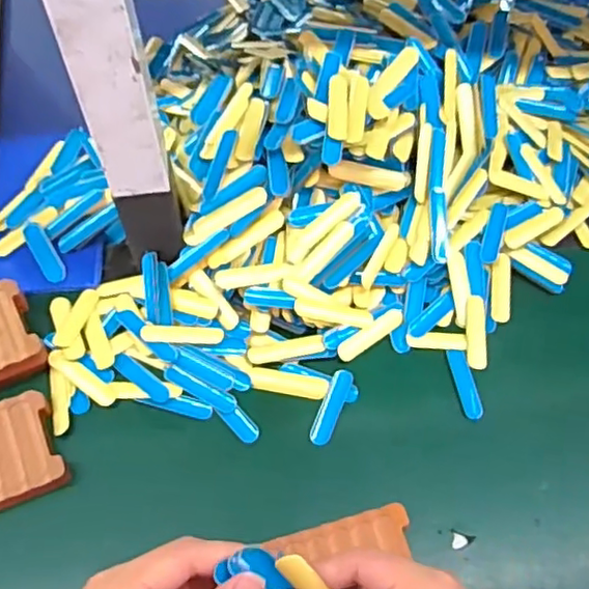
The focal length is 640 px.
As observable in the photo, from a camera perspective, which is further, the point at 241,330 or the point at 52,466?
the point at 241,330

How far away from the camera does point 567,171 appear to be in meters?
0.588

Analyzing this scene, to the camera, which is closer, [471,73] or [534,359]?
[534,359]

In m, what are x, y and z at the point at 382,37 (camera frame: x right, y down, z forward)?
(0.077, -0.212, 0.590)

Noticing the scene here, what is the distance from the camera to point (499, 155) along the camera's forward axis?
577mm

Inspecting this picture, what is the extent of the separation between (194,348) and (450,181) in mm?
254

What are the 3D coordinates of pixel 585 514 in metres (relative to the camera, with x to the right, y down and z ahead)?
(0.212, 0.160, 0.433)

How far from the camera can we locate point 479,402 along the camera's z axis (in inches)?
18.94

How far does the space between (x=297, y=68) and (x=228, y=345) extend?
244 millimetres

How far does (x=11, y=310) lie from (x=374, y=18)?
1.318 feet

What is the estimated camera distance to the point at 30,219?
579mm

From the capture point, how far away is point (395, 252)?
1.760 ft

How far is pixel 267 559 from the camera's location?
302mm

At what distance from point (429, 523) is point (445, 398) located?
0.327 feet

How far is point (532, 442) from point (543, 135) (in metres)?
0.293

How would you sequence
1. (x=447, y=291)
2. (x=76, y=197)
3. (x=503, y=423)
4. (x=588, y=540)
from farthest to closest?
(x=76, y=197) > (x=447, y=291) > (x=503, y=423) > (x=588, y=540)

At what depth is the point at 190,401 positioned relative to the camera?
48.2cm

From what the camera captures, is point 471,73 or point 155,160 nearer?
point 155,160

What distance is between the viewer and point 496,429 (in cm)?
46.8

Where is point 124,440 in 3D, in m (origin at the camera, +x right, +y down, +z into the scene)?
(-0.124, 0.109, 0.468)

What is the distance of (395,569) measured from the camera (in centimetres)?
29.3

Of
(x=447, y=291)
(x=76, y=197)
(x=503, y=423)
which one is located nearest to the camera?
(x=503, y=423)

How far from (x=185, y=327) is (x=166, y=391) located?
56 millimetres
